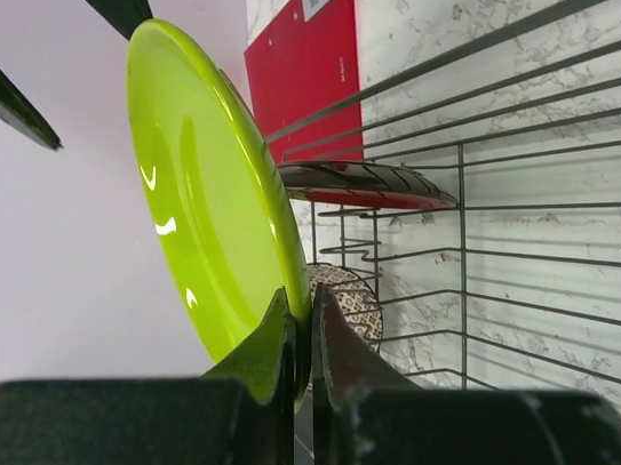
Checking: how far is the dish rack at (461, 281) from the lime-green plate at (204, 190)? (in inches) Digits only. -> 9.0
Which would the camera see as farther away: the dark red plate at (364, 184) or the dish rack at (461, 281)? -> dish rack
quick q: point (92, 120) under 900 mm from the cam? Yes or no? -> yes
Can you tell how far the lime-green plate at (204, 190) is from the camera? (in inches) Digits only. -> 8.0
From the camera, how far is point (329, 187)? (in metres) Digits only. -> 0.262
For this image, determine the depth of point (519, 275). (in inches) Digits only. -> 11.8
